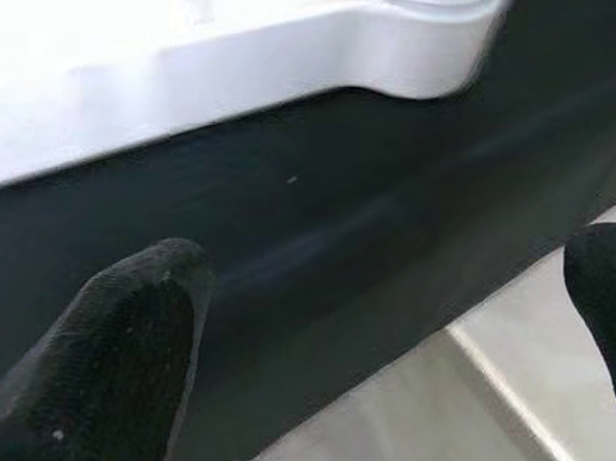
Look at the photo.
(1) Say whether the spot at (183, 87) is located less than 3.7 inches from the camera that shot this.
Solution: No
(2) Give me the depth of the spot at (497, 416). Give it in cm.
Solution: The spot at (497, 416) sits about 80.9 centimetres away.
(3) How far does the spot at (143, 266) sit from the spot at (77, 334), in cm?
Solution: Roughly 1.7 centimetres.
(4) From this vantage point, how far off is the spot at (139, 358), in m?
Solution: I'd estimate 0.074 metres.
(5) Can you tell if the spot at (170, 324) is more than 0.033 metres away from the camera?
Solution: Yes
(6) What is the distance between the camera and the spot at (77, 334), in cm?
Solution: About 7.2 centimetres from the camera.
